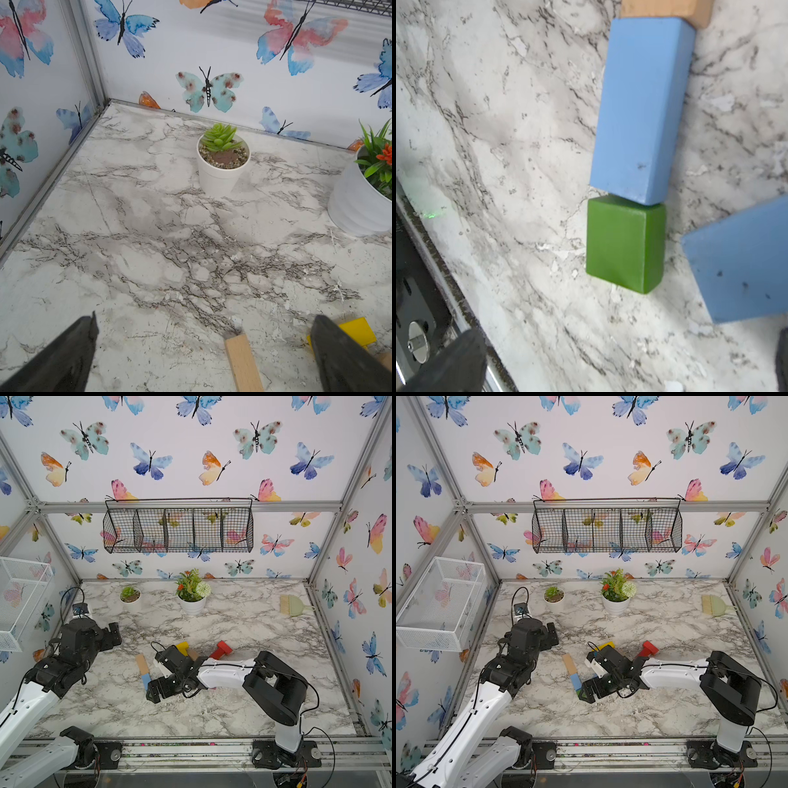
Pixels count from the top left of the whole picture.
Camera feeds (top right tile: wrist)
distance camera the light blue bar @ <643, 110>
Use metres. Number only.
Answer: 0.105
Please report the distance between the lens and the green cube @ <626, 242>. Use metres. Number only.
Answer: 0.116
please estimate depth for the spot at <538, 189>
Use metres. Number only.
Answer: 0.167
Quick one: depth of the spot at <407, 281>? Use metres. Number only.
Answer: 0.253
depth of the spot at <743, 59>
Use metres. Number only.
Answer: 0.095
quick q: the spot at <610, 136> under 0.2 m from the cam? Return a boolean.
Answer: true
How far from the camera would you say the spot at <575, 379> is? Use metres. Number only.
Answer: 0.167
